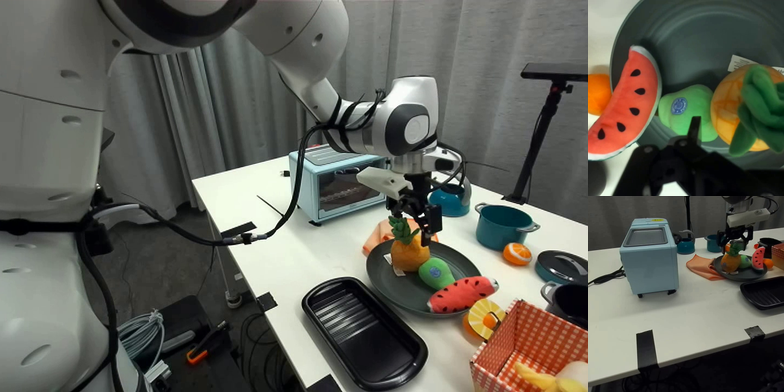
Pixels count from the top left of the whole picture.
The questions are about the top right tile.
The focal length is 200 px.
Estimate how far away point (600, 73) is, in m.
0.256
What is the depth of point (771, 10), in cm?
19.7
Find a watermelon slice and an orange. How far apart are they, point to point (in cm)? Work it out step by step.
Watermelon slice: at (627, 109), depth ≈ 21.7 cm
Orange: at (594, 94), depth ≈ 24.4 cm
Gap in the image plane ≈ 5.4 cm
Depth gap = 24.4 − 21.7 = 2.7 cm
Distance = √(gap in the image plane² + depth gap²) = √(5.4² + 2.7²) = 6.0 cm
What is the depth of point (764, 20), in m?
0.207
